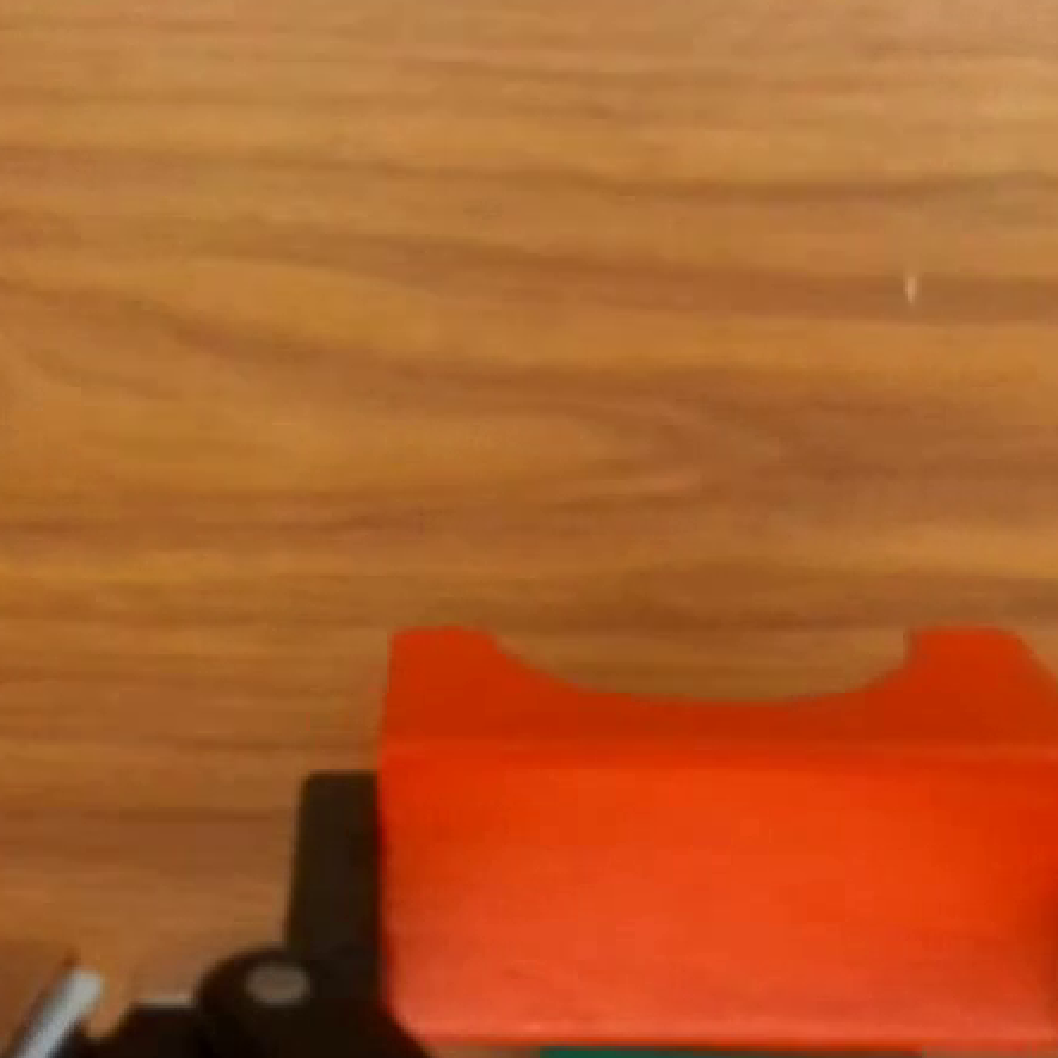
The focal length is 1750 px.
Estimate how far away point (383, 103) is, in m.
0.247
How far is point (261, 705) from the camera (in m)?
0.268
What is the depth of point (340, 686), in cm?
26.6
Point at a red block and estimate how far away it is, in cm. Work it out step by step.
Position in the image: (684, 872)
Edges: (742, 703), (742, 1044)
Size in the image = 1044 - 703 = 341 px
Actual size: about 3.0 cm
Depth = focal length * actual size / size in the image = 1750 * 3.0 / 341 = 15.4 cm
